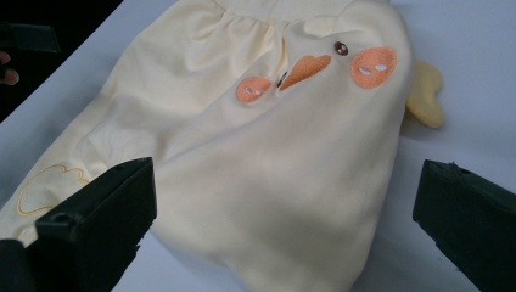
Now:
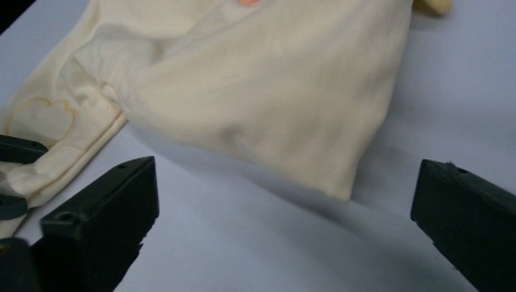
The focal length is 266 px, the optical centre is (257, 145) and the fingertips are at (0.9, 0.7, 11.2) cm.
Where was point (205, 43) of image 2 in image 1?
[200, 154]
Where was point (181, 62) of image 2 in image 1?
[178, 172]
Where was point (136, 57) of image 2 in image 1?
[140, 153]
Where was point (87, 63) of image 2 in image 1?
[99, 148]
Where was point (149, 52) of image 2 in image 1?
[152, 148]
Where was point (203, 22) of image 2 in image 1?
[205, 117]
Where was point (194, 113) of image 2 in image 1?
[185, 228]
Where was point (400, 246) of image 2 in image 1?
out of view
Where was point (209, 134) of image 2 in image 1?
[199, 251]
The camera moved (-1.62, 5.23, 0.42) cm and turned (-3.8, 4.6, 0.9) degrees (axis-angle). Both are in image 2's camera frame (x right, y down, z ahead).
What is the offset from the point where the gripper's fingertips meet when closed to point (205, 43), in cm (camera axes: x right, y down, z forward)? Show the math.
Same point in image 1: (200, 154)
Lens distortion: small
Without the rotation = (200, 154) rotated by (3.8, -4.6, -0.9) degrees = (177, 137)
Parallax in y = 137 - 43 = 94 px
Pixels from centre = 137 - 145 = -8 px
Depth = (focal length × move down - pixels from centre × move ahead) / parallax = (266 × 5.23 - (-8) × 0.42) / 94 = (1391.18 - (-3.36)) / 94 = 1394.54 / 94 = 14.8 cm
Right of the camera = (x - centre x) × depth / focal length = (205 - 257) × 14.8 / 266 = -2.9 cm
Down from the camera = (y - centre y) × depth / focal length = (43 - 145) × 14.8 / 266 = -5.7 cm
Offset = (right, down, depth) - fingertips = (-2.9, -5.7, 14.8) - (0.9, 0.7, 11.2) = (-3.8, -6.4, 3.6) cm
Between the fingers? no
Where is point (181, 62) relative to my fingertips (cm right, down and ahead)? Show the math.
Same point in image 1: (178, 172)
Lens distortion: small
Without the rotation = (178, 172) rotated by (3.8, -4.6, -0.9) degrees = (155, 156)
Parallax in y = 156 - 62 = 94 px
Pixels from centre = 156 - 145 = 11 px
Depth = (focal length × move down - pixels from centre × move ahead) / parallax = (266 × 5.23 - 11 × 0.42) / 94 = (1391.18 - 4.62) / 94 = 1386.56 / 94 = 14.8 cm
Right of the camera = (x - centre x) × depth / focal length = (181 - 257) × 14.8 / 266 = -4.2 cm
Down from the camera = (y - centre y) × depth / focal length = (62 - 145) × 14.8 / 266 = -4.6 cm
Offset = (right, down, depth) - fingertips = (-4.2, -4.6, 14.8) - (0.9, 0.7, 11.2) = (-5.1, -5.3, 3.6) cm
Between the fingers? no
